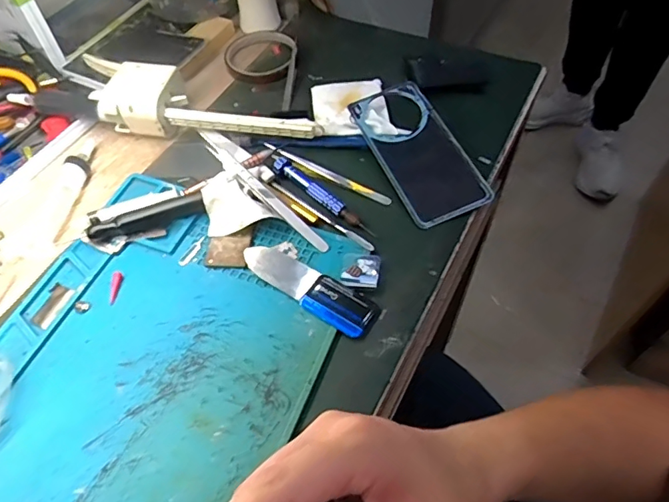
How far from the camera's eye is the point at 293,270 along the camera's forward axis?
420mm

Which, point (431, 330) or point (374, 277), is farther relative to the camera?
point (431, 330)

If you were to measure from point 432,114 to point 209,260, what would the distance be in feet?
0.841

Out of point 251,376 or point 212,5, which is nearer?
point 251,376

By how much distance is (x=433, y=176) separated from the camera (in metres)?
0.483

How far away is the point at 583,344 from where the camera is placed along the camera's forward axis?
123.2 centimetres

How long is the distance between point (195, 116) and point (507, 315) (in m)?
0.988

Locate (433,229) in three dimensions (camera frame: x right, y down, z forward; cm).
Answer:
(8.5, -1.8, 44.4)

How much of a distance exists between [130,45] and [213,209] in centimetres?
30.9

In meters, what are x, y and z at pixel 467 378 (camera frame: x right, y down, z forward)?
(0.178, 0.170, 0.690)

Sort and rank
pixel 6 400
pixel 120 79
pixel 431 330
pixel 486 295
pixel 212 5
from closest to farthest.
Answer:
pixel 6 400
pixel 120 79
pixel 431 330
pixel 212 5
pixel 486 295

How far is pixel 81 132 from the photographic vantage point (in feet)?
1.742

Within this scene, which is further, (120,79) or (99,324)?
(120,79)

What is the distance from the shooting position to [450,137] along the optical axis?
1.602ft

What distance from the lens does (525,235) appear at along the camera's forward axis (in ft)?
5.427

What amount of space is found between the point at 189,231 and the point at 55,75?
293 mm

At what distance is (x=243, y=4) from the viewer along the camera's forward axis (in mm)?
613

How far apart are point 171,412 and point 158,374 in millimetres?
32

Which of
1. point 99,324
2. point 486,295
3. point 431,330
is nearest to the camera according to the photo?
point 99,324

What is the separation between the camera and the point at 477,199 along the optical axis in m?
0.457

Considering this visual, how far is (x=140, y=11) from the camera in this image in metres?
0.652

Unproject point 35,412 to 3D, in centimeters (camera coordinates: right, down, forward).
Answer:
(-21.5, 11.6, 36.0)

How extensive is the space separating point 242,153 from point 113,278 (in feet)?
0.556
